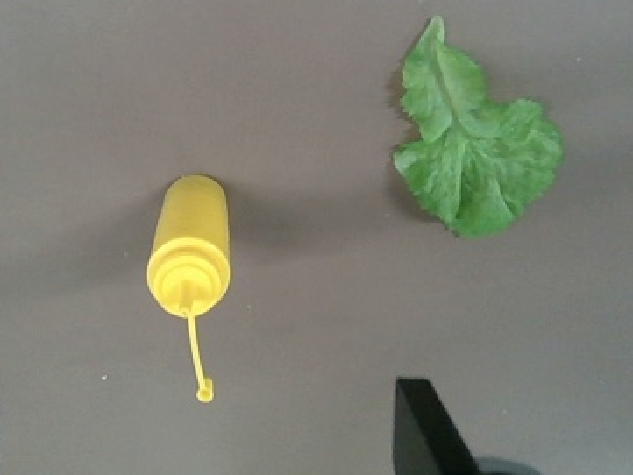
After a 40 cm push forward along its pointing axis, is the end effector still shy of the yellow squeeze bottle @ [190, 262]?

No.

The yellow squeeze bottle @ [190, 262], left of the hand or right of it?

left

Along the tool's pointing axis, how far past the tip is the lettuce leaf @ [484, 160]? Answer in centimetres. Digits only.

34.9

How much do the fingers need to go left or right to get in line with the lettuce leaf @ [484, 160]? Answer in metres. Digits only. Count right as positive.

0.194

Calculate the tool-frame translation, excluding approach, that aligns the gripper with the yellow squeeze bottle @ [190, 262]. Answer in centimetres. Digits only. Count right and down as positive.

-1.8, 2.9

